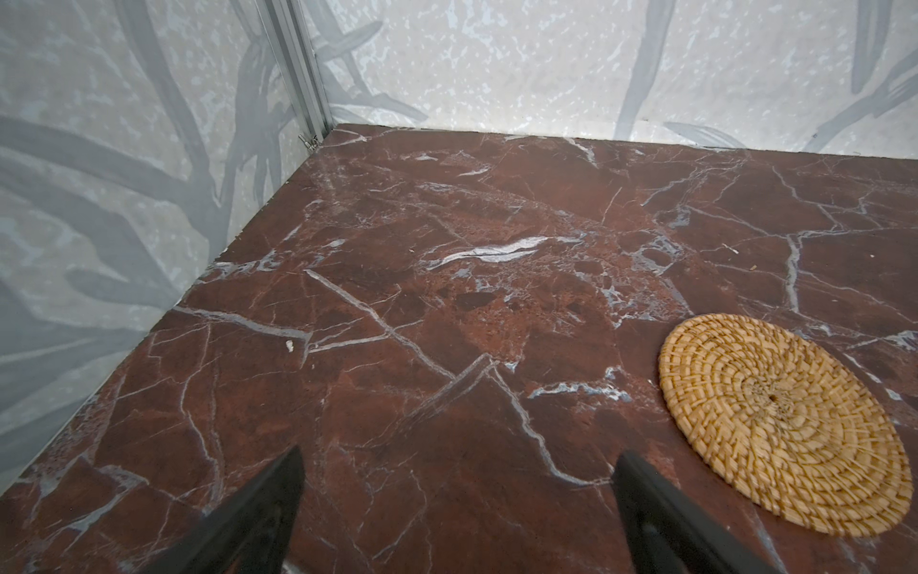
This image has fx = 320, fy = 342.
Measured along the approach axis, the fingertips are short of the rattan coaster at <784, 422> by 5 centimeters.
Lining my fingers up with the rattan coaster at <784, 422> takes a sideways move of 17 centimeters right.
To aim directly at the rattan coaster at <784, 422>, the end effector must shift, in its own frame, down.
